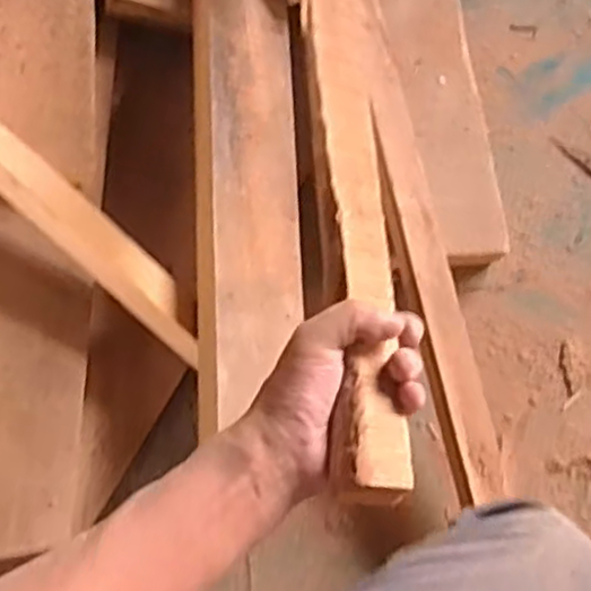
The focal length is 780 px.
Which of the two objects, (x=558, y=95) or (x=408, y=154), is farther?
(x=558, y=95)

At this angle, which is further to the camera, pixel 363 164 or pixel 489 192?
pixel 489 192

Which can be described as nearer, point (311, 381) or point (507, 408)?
point (311, 381)

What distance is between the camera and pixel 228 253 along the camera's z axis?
0.79 meters

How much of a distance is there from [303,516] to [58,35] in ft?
1.83

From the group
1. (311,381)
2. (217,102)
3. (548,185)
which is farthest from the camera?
(548,185)

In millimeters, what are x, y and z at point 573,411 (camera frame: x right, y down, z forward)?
(297, 122, 839)

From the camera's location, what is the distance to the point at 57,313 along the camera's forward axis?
2.627ft

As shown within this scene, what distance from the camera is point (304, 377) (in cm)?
46.5

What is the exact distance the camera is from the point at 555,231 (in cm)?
91.4

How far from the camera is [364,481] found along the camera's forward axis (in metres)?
0.44

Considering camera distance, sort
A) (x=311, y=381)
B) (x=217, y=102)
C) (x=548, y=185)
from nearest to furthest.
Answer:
1. (x=311, y=381)
2. (x=217, y=102)
3. (x=548, y=185)

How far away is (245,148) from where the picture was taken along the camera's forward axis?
2.685ft

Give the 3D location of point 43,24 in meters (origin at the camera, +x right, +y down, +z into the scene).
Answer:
(-0.265, -0.286, 0.817)

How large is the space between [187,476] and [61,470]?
36.0cm

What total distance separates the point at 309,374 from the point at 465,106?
0.53m

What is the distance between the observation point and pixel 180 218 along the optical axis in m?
0.89

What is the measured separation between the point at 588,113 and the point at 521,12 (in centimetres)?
18.1

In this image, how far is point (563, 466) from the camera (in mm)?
822

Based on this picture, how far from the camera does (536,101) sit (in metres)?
0.97

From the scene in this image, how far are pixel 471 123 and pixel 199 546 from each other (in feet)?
1.98

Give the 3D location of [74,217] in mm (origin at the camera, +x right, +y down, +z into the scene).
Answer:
(-205, -75, 744)

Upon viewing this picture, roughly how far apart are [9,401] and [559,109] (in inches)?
28.32
